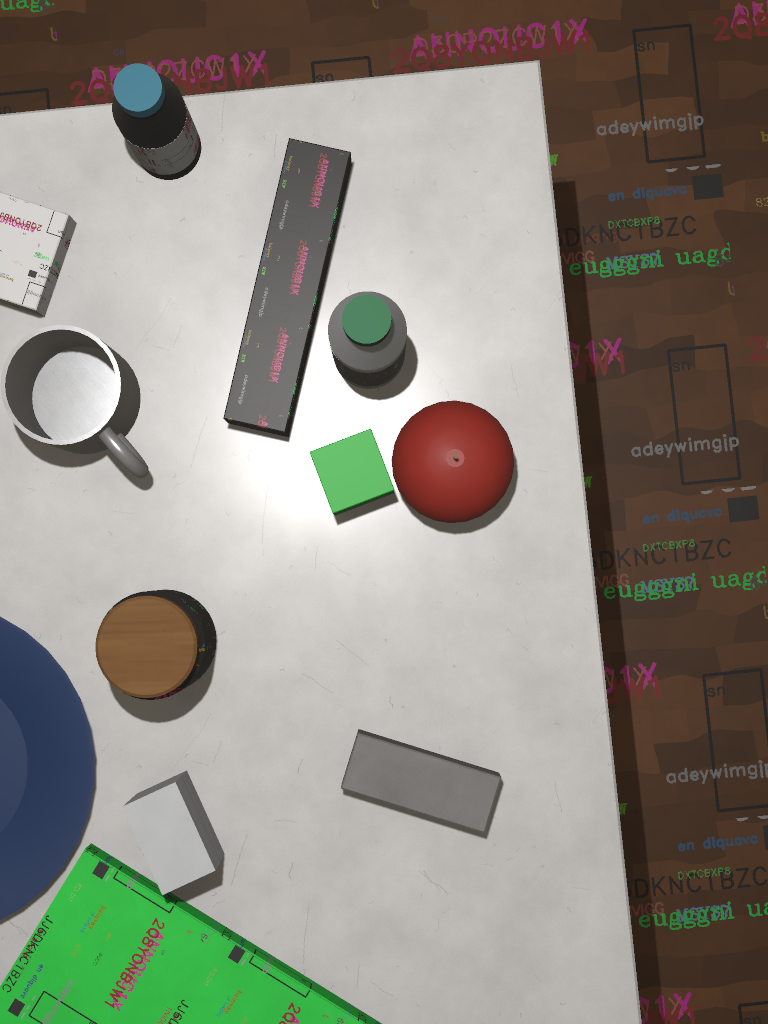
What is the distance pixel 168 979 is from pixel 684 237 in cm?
108.0

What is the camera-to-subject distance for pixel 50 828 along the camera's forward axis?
106.4 cm

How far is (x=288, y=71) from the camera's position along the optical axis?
1.783 meters

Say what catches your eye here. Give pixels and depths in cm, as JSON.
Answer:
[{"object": "jar", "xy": [155, 643], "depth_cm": 98.5}, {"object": "cube", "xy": [352, 472], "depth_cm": 104.0}]

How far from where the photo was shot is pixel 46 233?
1062mm

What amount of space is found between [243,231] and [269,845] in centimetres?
43.0

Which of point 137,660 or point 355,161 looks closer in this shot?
point 137,660

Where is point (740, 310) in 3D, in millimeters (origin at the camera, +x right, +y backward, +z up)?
(408, -1772, 231)

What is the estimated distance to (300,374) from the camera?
3.490ft

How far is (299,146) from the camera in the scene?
1057 mm

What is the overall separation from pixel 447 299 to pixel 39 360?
28.6 centimetres

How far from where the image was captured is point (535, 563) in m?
1.083

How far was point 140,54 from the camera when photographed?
1784 millimetres

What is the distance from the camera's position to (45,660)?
1064mm

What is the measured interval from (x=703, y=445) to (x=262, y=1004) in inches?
36.99

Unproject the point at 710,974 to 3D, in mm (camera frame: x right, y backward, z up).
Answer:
(368, -1745, -521)

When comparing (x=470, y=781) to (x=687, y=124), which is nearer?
(x=470, y=781)
